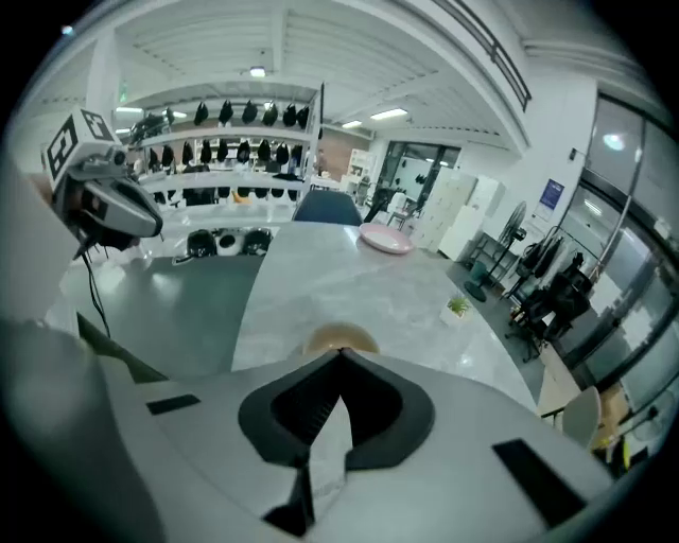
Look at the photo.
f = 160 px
the brown bowl at <340, 339> distance from lens: 0.272 metres
range to the point at <290, 178>: 1.398 metres
the table at <319, 276> z-depth: 0.436 metres
the point at <311, 190> z distance from camera: 0.919 metres
nearest to cam (the point at <404, 354>|the point at <248, 182>): The point at <404, 354>
depth of the point at <382, 146>: 5.115 metres
